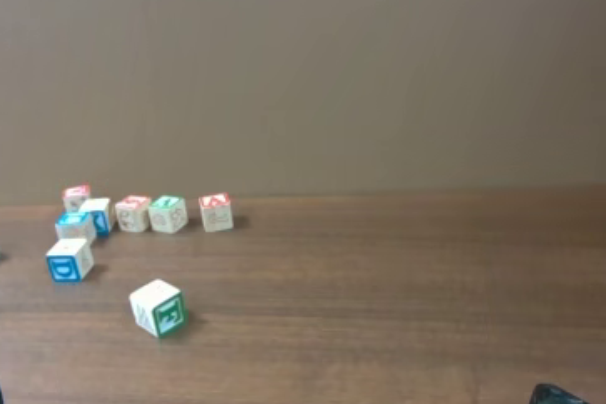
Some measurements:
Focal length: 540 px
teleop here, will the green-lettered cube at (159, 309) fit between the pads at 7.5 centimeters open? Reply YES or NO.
YES
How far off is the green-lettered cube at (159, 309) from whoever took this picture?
About 413 millimeters
